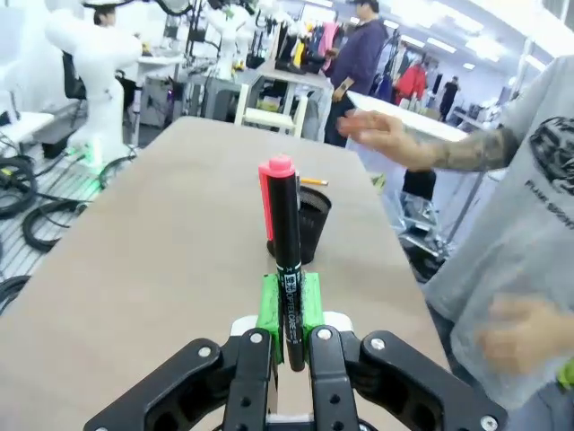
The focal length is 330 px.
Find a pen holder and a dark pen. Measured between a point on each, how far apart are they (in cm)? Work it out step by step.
Pen holder: at (310, 220), depth ≈ 45.6 cm
Dark pen: at (284, 243), depth ≈ 11.7 cm
Offset in the image plane ≈ 3.5 cm
Depth offset = 45.6 − 11.7 = 33.9 cm
Total distance = √(offset in the image plane² + depth offset²) = √(3.5² + 33.9²) = 34.1 cm
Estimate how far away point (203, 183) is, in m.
0.649
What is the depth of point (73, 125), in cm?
261.4
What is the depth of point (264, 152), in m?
0.859
